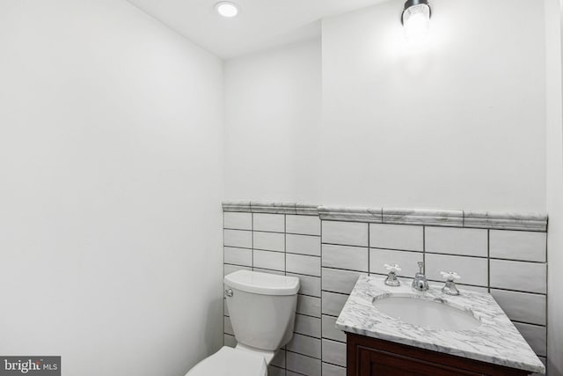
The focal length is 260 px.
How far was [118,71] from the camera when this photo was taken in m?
1.23

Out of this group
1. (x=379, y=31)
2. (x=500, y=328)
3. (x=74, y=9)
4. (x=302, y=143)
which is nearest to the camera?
(x=500, y=328)

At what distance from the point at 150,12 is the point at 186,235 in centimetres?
121

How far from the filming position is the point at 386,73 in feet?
4.29

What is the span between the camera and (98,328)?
1.14 m

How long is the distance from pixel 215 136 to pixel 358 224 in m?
1.13

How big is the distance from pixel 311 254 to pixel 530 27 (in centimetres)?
146

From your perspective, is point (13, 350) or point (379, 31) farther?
point (379, 31)

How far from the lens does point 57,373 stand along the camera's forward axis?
1004 mm

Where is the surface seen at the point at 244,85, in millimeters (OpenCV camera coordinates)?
(-257, -719, 1868)

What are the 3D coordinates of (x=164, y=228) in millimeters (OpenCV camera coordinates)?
(-642, 221, 1448)

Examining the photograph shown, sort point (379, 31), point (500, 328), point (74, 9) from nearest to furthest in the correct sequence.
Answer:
point (500, 328)
point (74, 9)
point (379, 31)

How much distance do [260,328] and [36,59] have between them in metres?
1.57

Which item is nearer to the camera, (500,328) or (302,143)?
(500,328)

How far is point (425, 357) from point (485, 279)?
0.55 metres

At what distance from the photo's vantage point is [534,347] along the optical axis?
106 centimetres

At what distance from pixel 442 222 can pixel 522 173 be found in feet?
1.18

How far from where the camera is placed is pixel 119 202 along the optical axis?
1229 mm

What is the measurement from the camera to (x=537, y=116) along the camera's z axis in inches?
42.0

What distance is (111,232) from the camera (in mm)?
1190

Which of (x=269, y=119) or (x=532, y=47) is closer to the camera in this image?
(x=532, y=47)

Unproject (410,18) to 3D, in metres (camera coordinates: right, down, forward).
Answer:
(0.58, -0.75, 1.18)

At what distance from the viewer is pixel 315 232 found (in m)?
1.64
